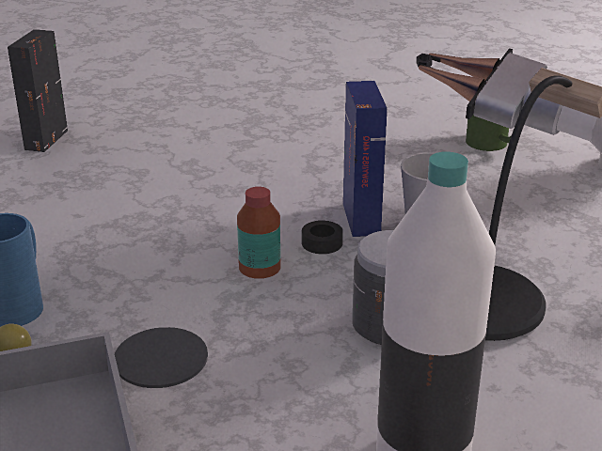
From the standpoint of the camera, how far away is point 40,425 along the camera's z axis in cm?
91.3

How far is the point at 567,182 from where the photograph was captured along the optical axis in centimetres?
136.2

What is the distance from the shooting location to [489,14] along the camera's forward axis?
2054 mm

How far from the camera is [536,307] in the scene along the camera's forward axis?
1.058m

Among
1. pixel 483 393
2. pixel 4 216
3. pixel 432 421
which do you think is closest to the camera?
pixel 432 421

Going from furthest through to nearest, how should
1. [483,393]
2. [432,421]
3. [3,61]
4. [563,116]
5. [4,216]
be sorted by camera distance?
[3,61]
[563,116]
[4,216]
[483,393]
[432,421]

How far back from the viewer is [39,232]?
1.239 metres

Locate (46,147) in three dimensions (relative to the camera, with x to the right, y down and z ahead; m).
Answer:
(-0.397, -0.121, 1.455)

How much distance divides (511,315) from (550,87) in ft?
0.845

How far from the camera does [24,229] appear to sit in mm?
1024

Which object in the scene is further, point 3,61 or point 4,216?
point 3,61

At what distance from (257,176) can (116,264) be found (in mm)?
295

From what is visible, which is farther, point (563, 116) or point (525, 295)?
point (563, 116)

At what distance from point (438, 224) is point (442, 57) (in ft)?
1.950

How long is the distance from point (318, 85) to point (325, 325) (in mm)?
734

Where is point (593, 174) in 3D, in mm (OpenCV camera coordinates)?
(433, -76, 1385)

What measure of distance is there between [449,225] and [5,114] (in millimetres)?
1073

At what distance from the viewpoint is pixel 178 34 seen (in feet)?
6.366

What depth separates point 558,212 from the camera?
1.284 metres

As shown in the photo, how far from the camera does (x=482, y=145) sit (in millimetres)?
1452

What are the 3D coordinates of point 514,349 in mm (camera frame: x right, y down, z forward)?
(233, 136, 1020)

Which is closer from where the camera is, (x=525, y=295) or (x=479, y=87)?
(x=525, y=295)

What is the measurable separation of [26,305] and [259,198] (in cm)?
29.1
